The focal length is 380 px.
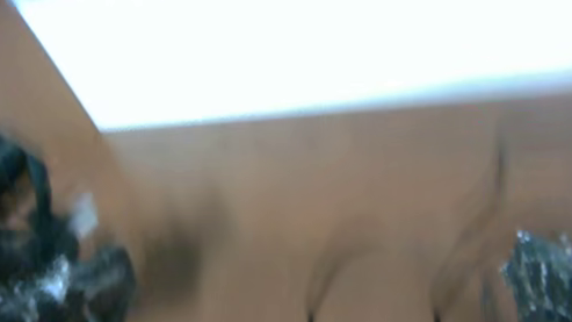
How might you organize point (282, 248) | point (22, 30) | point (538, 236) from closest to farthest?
point (538, 236), point (282, 248), point (22, 30)

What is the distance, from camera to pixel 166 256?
1.715ft

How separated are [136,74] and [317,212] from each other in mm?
641

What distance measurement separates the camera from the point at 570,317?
2.82 inches

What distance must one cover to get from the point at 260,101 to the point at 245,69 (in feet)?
0.252

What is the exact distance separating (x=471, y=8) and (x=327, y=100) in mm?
286

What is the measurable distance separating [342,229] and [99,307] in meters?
0.385

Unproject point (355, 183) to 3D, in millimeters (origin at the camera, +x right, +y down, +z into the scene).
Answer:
(95, 29, 507)

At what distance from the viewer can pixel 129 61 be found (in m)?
0.888

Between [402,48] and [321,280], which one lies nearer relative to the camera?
[321,280]

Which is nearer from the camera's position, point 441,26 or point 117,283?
point 117,283

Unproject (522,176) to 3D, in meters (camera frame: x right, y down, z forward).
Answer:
(0.274, 0.018, 0.418)

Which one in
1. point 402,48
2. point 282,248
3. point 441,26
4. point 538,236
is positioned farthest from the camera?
point 402,48

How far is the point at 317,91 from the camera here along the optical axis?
0.736 meters

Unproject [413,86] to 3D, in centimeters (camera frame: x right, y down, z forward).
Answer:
(22.4, -13.0, 63.9)

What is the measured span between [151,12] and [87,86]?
13.93 inches

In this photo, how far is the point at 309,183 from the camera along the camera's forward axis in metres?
0.539

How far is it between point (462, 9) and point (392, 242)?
37.3 cm

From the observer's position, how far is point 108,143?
0.890 m

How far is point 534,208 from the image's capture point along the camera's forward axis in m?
0.381

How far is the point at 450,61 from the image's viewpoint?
596 millimetres

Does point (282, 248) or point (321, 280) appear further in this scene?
point (282, 248)

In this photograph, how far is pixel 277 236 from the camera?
0.480m
